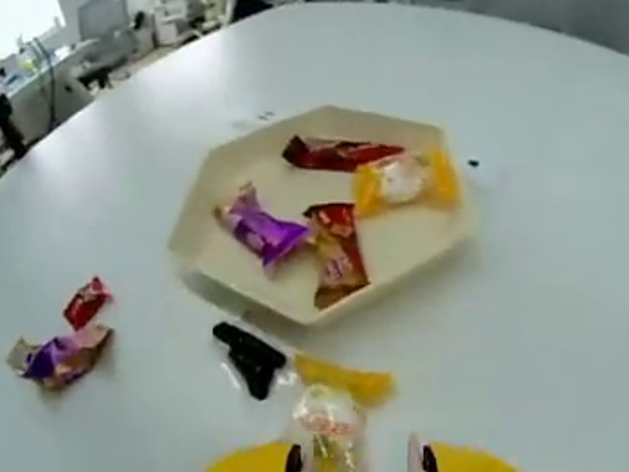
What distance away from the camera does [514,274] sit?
214 mm

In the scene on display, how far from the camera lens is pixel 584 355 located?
0.17m

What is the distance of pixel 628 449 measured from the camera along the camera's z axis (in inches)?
4.81

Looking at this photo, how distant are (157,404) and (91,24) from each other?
3220mm

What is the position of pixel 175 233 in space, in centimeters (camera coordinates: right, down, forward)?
(-9.5, -0.3, 25.0)

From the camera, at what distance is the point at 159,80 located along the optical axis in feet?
2.02

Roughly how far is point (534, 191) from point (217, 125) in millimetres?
338

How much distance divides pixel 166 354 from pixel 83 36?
10.454ft

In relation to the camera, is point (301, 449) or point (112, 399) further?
point (112, 399)

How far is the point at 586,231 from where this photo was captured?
0.746 feet

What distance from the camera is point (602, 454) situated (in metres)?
0.13

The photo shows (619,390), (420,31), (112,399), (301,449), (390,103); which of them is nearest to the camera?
(301,449)

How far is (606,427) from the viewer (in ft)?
0.44

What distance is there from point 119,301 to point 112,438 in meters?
0.10

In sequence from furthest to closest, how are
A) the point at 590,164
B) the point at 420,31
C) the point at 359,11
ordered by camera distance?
the point at 359,11 > the point at 420,31 > the point at 590,164

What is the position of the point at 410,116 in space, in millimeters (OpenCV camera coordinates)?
(94, -123, 364)

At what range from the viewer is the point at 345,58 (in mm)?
515

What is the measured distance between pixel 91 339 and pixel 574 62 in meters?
0.70

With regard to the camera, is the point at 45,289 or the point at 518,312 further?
the point at 45,289

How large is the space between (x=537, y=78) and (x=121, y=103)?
649 millimetres

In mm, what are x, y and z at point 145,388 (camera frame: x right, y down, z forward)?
(-106, 89, 202)

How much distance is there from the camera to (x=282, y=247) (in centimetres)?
23.5

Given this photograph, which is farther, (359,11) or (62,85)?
(62,85)
